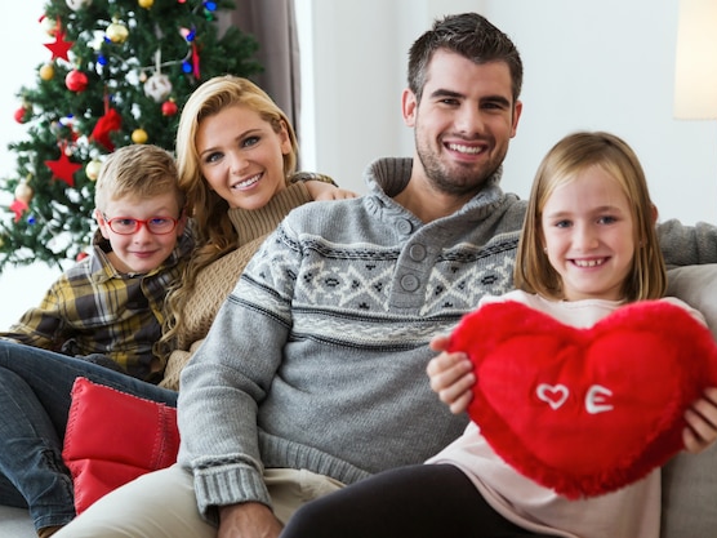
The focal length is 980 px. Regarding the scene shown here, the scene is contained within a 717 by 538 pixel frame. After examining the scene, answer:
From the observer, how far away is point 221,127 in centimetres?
246

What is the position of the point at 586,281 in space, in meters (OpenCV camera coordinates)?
(0.37, 0.02, 1.58)

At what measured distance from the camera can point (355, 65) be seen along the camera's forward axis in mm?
4953

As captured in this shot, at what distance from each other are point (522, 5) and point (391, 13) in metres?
0.76

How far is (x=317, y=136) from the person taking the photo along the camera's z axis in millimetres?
4856

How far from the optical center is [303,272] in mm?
1915

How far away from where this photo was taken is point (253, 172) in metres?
2.45

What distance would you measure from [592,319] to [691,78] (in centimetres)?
171

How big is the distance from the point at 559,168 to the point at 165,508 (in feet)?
2.85

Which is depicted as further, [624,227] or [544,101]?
[544,101]

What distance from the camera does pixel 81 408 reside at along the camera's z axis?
2096 millimetres

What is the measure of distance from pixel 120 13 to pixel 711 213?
2.34 meters

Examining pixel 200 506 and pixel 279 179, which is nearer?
pixel 200 506

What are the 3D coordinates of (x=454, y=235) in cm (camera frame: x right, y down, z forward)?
(19, -6, 189)

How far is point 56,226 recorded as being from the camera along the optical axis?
3506 mm

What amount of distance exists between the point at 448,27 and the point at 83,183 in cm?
186

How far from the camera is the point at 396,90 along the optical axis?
510 cm

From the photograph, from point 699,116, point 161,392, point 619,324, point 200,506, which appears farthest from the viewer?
point 699,116

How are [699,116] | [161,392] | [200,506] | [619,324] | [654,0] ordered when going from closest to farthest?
[619,324]
[200,506]
[161,392]
[699,116]
[654,0]

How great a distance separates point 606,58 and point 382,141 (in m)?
1.35

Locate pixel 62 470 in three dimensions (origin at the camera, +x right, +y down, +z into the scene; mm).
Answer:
(-630, 428, 2086)

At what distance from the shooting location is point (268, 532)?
1.62 m

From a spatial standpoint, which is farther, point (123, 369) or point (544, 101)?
point (544, 101)
